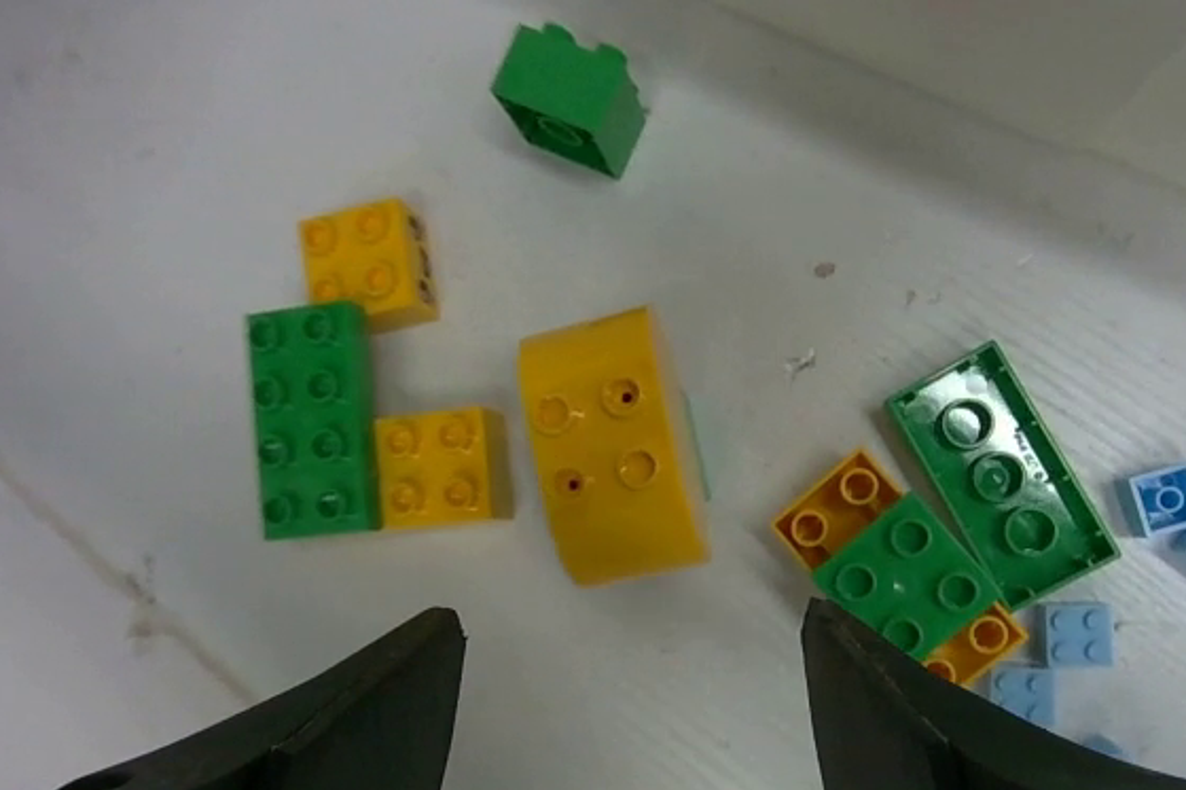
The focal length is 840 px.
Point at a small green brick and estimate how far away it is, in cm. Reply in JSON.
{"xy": [568, 96], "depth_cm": 21.2}
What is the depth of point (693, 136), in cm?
23.8
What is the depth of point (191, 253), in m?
0.26
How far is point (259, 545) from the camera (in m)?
0.26
